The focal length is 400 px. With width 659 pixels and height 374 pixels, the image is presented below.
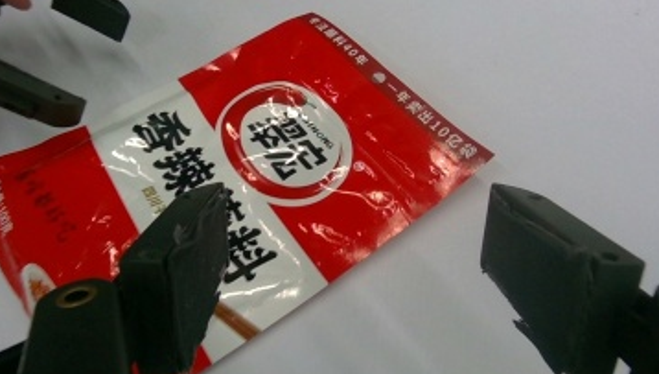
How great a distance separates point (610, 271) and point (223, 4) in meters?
0.28

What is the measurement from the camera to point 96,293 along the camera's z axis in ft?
0.21

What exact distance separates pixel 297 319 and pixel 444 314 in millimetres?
65

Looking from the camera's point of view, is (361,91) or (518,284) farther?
(361,91)

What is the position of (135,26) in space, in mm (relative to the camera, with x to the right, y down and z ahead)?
(-132, -109, 268)

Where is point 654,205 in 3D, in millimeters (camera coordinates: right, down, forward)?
(163, 9, 203)

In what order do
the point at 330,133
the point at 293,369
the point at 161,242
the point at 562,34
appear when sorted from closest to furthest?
1. the point at 161,242
2. the point at 293,369
3. the point at 330,133
4. the point at 562,34

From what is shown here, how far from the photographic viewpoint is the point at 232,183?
0.20 metres

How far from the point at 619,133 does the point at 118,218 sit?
10.43 inches

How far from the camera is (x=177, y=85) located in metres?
0.23

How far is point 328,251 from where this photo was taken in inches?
7.20

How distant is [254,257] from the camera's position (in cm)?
18.0

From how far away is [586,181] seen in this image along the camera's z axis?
0.21 meters

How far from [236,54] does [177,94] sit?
0.04 meters

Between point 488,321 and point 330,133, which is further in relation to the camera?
point 330,133

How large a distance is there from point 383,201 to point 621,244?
115 mm

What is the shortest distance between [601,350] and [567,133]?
0.18 metres

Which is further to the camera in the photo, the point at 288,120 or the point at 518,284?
the point at 288,120

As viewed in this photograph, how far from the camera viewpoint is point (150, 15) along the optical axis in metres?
0.27

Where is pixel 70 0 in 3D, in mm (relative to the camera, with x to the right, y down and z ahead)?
(-147, -106, 222)

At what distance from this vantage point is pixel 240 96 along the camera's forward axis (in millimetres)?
229

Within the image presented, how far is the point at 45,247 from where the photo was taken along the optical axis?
0.557ft

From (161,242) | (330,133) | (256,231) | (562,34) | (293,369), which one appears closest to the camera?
(161,242)
